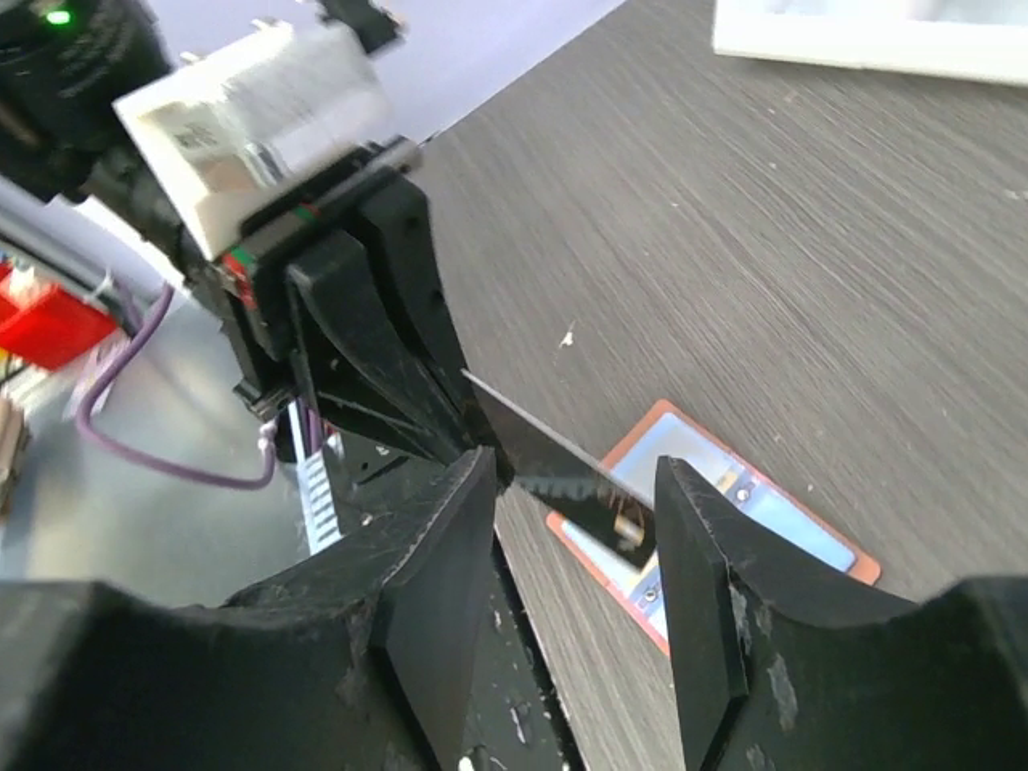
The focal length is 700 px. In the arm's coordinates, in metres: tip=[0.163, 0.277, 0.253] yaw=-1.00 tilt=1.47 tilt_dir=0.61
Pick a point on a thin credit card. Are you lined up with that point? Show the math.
Thin credit card: pixel (561, 474)
Where the gripper would land if it went straight down: (768, 674)
Gap right in the image ≈ -0.039 m
Gap up in the image ≈ 0.043 m
Image right, in the arm's axes = (cos(yaw), sin(yaw)) = (cos(-1.00), sin(-1.00)) = (0.540, -0.841)
Image up, in the arm's axes = (-sin(yaw), cos(yaw)) = (0.841, 0.540)
Move = gap right · image right + gap up · image up = -0.039 · (0.540, -0.841) + 0.043 · (0.841, 0.540) = (0.015, 0.056) m
Goal = tip + move = (0.163, 0.277) + (0.015, 0.056) = (0.178, 0.333) m
Length of the move = √(0.015² + 0.056²) = 0.058 m
Lined up (within 0.02 m)? 0.058 ≥ 0.02, so no
